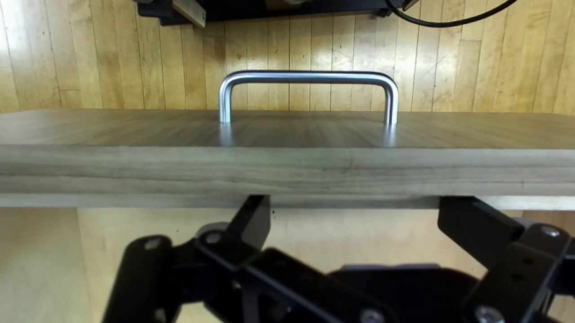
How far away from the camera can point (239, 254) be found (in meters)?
0.098

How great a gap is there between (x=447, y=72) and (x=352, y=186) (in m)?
0.917

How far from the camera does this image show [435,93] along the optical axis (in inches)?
36.58

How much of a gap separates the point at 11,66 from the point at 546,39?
4.793 feet

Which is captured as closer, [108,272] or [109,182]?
[109,182]

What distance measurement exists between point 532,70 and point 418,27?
34.6 cm

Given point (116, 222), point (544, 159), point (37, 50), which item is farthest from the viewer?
point (37, 50)

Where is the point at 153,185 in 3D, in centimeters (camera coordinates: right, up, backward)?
(-5.7, -1.1, -13.6)

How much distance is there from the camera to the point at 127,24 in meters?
0.871

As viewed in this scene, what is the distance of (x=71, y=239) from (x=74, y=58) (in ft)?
2.757

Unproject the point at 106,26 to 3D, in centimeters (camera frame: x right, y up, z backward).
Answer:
(-48.8, 34.9, -87.1)

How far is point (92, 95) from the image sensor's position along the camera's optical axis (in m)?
0.912

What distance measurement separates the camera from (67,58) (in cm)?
88.9

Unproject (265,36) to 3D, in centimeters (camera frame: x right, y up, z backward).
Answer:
(-6.8, 32.9, -88.5)

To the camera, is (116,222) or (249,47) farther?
(249,47)

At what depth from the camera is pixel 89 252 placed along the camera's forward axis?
0.256m

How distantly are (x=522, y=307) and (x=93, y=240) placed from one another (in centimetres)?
27.7

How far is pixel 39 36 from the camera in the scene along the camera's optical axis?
0.875 m

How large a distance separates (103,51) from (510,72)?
1.120 metres

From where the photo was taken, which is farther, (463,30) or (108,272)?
(463,30)

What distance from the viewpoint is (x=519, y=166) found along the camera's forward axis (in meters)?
0.134

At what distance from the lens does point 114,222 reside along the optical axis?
0.836ft

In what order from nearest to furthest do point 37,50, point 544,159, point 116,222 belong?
point 544,159
point 116,222
point 37,50
